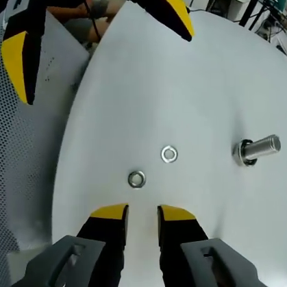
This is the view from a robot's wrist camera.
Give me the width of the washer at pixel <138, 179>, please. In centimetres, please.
1.8

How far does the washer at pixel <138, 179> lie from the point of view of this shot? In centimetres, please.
15.2

